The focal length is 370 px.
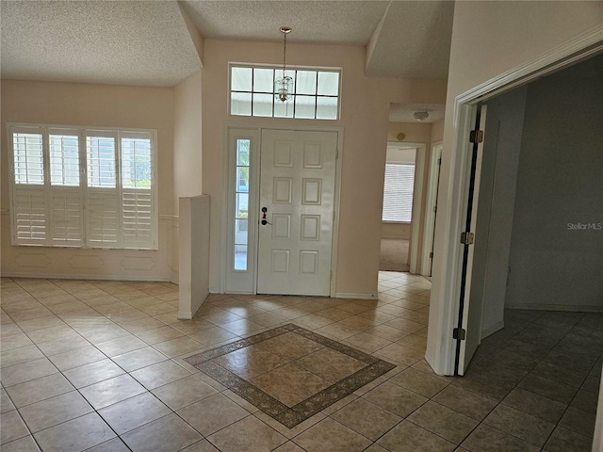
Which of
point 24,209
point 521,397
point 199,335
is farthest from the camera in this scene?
point 24,209

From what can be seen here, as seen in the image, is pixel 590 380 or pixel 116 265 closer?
pixel 590 380

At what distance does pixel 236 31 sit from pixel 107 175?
2.61m

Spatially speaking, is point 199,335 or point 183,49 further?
point 183,49

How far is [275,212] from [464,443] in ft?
10.3

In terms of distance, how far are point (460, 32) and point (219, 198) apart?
10.0 ft

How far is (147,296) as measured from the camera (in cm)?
457

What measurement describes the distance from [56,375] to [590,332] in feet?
16.3

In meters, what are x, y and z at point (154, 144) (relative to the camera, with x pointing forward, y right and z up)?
(5.05, -2.02, 1.12)

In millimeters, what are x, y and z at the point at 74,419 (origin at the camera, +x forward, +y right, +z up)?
(2168, -1334, -1140)

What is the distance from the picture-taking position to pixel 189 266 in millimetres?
3791

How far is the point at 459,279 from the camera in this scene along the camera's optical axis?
9.12 feet

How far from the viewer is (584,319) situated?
428 centimetres

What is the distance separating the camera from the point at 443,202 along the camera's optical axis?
288cm

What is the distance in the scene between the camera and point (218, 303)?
430 centimetres

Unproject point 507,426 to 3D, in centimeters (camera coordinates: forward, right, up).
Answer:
(225, 126, -122)

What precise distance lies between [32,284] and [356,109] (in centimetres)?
478

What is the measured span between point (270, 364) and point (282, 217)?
81.8 inches

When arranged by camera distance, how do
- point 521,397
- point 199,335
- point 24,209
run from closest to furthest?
point 521,397, point 199,335, point 24,209

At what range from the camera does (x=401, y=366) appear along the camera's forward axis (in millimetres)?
2973

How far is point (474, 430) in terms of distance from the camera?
2.19 meters

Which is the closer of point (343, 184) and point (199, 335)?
point (199, 335)

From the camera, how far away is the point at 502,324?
3.95 metres
